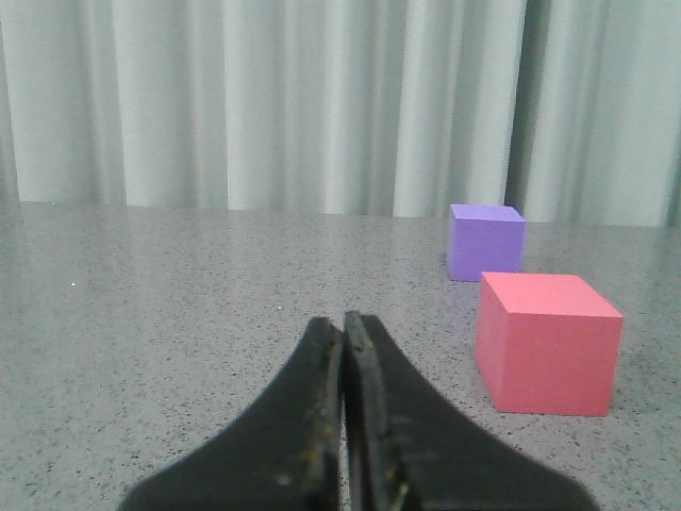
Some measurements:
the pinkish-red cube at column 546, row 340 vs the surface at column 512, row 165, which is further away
surface at column 512, row 165
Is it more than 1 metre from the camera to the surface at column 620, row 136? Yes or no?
No.
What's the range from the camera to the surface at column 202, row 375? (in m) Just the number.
0.320
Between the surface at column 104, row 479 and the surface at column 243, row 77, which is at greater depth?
surface at column 243, row 77
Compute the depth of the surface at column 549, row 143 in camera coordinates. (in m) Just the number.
0.679
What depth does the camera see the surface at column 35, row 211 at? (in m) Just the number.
0.698
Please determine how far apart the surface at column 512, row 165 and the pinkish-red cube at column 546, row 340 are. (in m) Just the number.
0.478
